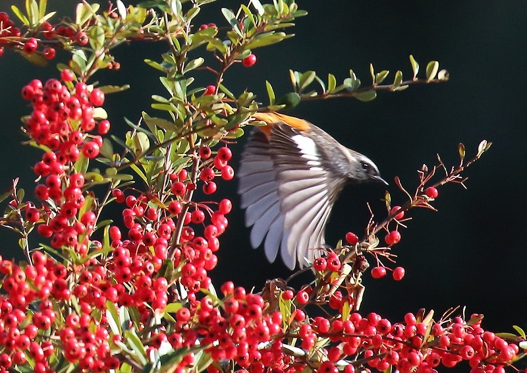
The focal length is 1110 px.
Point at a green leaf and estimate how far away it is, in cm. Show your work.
Pixel: (136, 344)
Edge pixels: (121, 308), (145, 363)
Size in the image = √((145 − 121)² + (363 − 308)²) = 60 px
Actual size ≈ 3.2 cm
Depth = focal length × actual size ÷ size in the image = 1110 × 3.2 ÷ 60 = 59.2 cm
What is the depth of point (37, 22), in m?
0.658
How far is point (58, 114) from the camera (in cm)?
59.4
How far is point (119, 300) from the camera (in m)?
0.626
